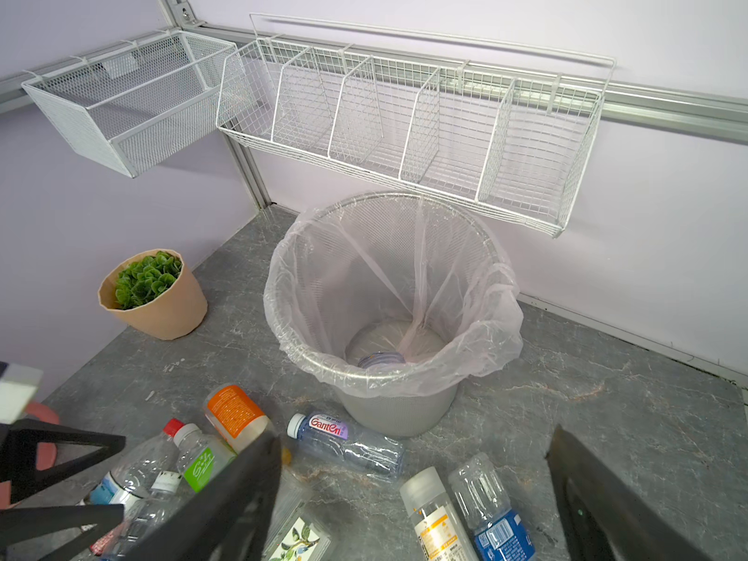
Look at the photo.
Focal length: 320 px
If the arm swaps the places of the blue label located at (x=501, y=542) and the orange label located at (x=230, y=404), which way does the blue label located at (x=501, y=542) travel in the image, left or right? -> left
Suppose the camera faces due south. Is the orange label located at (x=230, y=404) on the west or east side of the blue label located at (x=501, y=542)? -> east
